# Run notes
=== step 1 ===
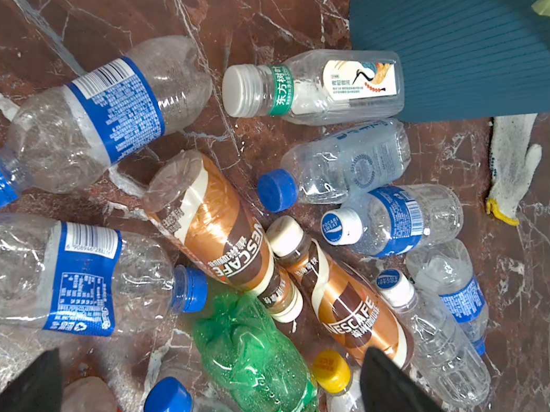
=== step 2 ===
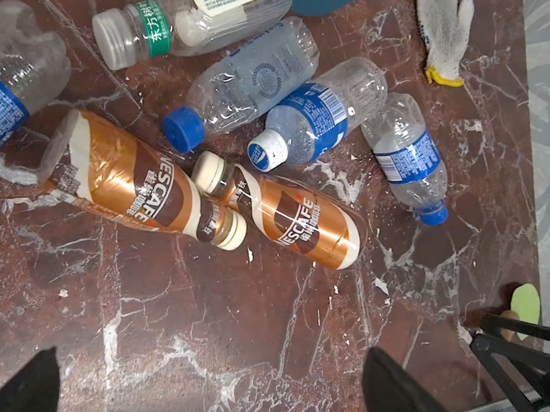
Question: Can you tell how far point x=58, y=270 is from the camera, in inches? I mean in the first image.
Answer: 7.5

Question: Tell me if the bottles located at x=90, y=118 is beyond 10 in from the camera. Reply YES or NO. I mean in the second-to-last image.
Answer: NO

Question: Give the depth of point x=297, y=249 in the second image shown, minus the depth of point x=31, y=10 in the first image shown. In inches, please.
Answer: 4.9

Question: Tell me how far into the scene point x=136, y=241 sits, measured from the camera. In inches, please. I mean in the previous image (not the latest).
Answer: 9.3

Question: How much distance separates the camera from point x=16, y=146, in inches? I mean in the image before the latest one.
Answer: 6.9

